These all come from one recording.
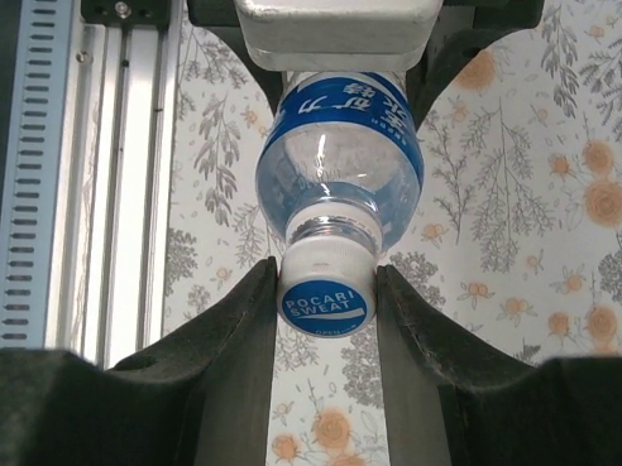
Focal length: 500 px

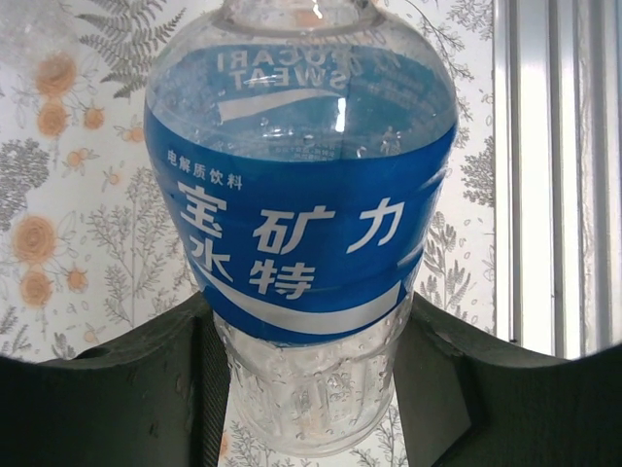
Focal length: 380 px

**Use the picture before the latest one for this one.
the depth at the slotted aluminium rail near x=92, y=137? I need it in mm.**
410 mm.

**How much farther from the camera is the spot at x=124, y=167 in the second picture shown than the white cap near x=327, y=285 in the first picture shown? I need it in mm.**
183 mm.

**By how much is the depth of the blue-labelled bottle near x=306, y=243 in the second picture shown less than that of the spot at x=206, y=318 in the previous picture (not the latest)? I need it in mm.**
33 mm.

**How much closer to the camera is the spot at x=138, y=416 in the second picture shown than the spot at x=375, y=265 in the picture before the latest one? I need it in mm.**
83 mm.

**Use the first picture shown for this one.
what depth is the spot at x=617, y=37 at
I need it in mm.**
442 mm.

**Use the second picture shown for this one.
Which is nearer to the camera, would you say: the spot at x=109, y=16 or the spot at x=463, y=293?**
The spot at x=463, y=293.

